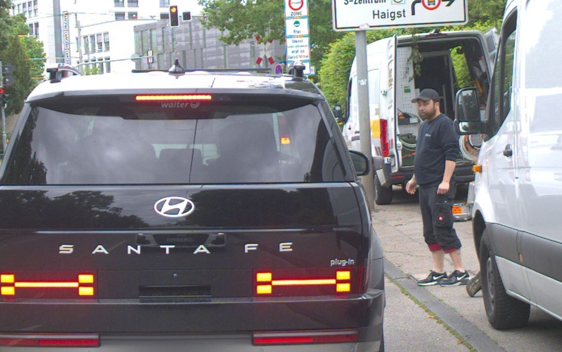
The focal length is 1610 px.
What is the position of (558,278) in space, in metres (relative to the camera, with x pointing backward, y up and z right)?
(-8.88, -0.56, 1.52)

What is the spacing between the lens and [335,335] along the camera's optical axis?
680 cm

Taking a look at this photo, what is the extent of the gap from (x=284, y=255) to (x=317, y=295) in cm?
24

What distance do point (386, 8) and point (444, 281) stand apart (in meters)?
10.7

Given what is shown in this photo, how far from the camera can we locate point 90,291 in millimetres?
6701

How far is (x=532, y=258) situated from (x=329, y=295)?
325 centimetres

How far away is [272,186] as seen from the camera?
6.73 meters

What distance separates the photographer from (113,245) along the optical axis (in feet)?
22.0

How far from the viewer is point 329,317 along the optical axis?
675 cm

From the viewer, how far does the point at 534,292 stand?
9884 millimetres

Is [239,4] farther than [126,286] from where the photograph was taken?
Yes

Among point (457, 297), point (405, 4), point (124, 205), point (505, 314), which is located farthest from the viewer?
point (405, 4)

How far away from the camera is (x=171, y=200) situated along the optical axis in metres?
6.69

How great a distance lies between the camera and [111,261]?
21.7 ft

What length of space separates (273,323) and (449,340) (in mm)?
4490

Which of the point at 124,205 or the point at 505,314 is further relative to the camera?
the point at 505,314

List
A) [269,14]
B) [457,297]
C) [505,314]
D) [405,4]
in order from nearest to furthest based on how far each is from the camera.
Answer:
[505,314]
[457,297]
[405,4]
[269,14]

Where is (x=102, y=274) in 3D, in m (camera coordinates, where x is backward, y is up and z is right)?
(-6.68, -0.41, -0.74)

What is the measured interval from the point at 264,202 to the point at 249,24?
196ft

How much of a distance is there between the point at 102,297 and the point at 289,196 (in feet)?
2.89

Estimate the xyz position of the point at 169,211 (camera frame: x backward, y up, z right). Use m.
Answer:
(-6.53, -0.14, -0.45)

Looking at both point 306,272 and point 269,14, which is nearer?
point 306,272

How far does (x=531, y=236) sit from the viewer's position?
377 inches
